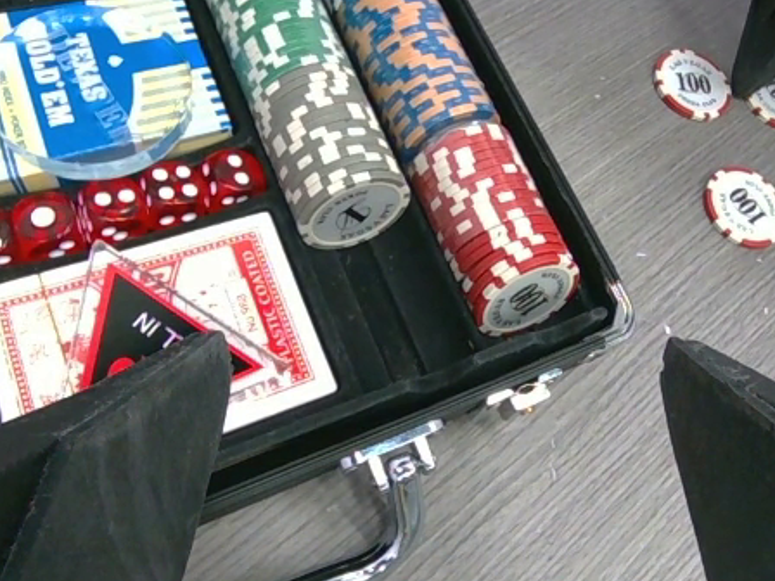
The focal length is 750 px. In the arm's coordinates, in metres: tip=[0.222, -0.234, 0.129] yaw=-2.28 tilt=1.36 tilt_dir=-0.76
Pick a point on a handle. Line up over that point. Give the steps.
Handle: at (398, 460)
Where the gripper would land: (379, 451)
Error right in the image ≈ 0.006 m
Error up in the image ≈ -0.003 m
Image right, in the arm's axes = (cos(yaw), sin(yaw)) = (cos(-2.28), sin(-2.28)) = (-0.651, -0.759)
Image up, in the arm's axes = (-sin(yaw), cos(yaw)) = (0.759, -0.651)
Move = error right * image right + error up * image up = 0.006 * (-0.651, -0.759) + (-0.003) * (0.759, -0.651) = (-0.006, -0.003) m
Goal = tip + move = (0.222, -0.234) + (-0.006, -0.003) = (0.216, -0.237) m
Distance to move = sqrt((-0.006)^2 + (-0.003)^2) = 0.007 m
Lined up already (within 0.02 m)? 0.007 < 0.02, so yes
